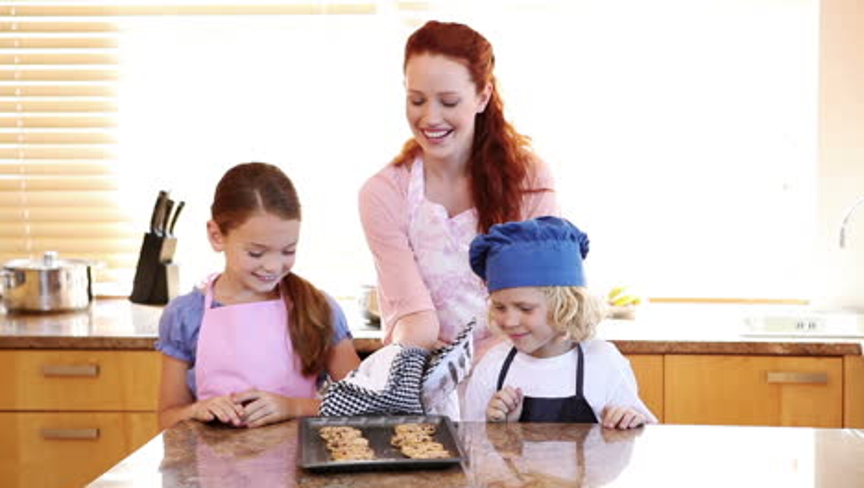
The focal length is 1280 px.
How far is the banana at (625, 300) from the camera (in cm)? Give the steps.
Endpoints: (611, 301), (640, 301)
Physical size ≈ 7.9 cm
Apparent size = 640 - 611 = 29 px
Distance from the camera = focal length × physical size / apparent size = 1280 × 7.9 / 29 = 348.7 cm
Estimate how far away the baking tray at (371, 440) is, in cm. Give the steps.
Endpoints: (299, 445), (460, 441)
Physical size ≈ 23.1 cm
Apparent size = √((460 - 299)² + (445 - 441)²) = 161 px
Distance from the camera = focal length × physical size / apparent size = 1280 × 23.1 / 161 = 183.7 cm
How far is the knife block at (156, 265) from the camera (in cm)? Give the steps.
Endpoints: (165, 236), (150, 305)
Physical size ≈ 20.2 cm
Apparent size = √((165 - 150)² + (305 - 236)²) = 71 px
Distance from the camera = focal length × physical size / apparent size = 1280 × 20.2 / 71 = 364.2 cm
